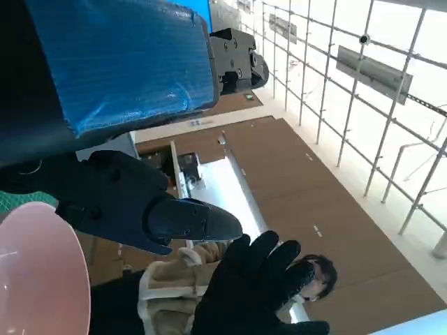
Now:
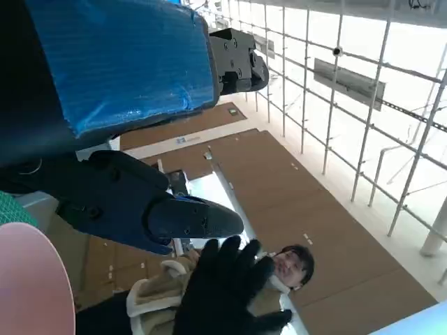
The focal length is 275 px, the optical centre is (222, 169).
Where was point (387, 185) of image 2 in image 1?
[404, 183]
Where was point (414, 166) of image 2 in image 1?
[435, 165]
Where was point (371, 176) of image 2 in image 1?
[388, 172]
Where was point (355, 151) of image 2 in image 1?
[373, 145]
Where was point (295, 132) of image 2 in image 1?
[312, 121]
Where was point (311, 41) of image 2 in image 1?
[337, 27]
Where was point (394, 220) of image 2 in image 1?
[407, 219]
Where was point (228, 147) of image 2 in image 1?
[243, 133]
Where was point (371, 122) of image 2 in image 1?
[393, 116]
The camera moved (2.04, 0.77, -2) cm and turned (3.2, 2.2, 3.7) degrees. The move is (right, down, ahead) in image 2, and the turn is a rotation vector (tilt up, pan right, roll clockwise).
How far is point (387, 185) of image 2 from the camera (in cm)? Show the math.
In image 1: (404, 183)
Lens distortion: small
Corrected for the turn = (404, 183) rotated by (-3.2, -2.2, -3.7) degrees = (391, 187)
Parallax in x = 391 − 387 = 4 px, too small to triangulate
Depth ≈ 285.9 cm
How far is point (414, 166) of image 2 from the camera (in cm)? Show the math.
In image 1: (435, 165)
Lens distortion: small
Corrected for the turn = (435, 165) rotated by (-3.2, -2.2, -3.7) degrees = (418, 167)
Parallax in x = 418 − 414 = 4 px, too small to triangulate
Depth ≈ 246.9 cm
